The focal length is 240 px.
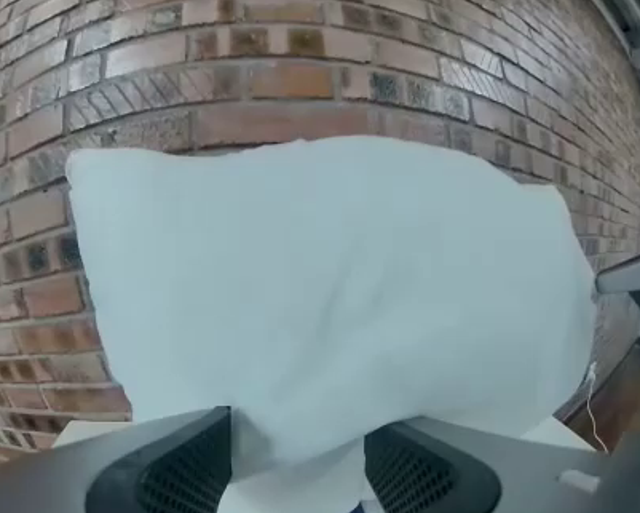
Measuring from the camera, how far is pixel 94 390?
0.816 ft

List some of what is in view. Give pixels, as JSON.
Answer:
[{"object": "cushion", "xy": [323, 294]}]

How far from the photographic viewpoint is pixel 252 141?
28.0cm

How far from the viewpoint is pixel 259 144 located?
0.285 meters

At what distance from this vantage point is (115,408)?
0.261 meters

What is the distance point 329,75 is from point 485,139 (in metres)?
0.288

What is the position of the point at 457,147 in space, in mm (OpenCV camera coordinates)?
(221, -179, 361)

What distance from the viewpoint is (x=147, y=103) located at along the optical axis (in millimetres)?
237

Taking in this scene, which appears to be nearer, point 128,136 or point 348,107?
point 128,136

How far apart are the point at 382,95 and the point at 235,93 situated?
19.6 cm

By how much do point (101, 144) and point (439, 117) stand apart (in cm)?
47.3

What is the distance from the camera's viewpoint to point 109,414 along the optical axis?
0.258 meters

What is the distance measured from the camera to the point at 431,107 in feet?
1.113

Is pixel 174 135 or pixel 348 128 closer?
pixel 174 135

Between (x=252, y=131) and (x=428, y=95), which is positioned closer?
(x=252, y=131)

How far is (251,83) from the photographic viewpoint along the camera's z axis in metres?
0.269

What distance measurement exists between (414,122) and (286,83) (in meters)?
0.186

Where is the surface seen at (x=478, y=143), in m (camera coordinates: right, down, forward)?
(0.270, -0.200, 0.371)
